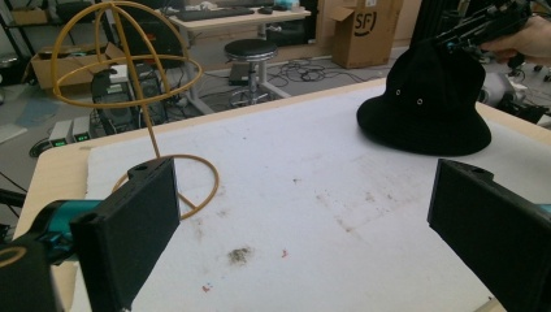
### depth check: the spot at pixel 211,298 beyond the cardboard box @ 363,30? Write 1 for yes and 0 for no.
0

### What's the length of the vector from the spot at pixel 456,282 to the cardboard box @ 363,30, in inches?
Somewhere around 105 inches.

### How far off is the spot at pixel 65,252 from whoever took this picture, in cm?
Close to 6 centimeters.

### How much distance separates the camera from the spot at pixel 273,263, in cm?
It's roughly 34 centimeters from the lens.

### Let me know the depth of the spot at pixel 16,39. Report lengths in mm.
The depth is 2429 millimeters.

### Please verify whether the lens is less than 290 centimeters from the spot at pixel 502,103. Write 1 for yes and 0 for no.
1

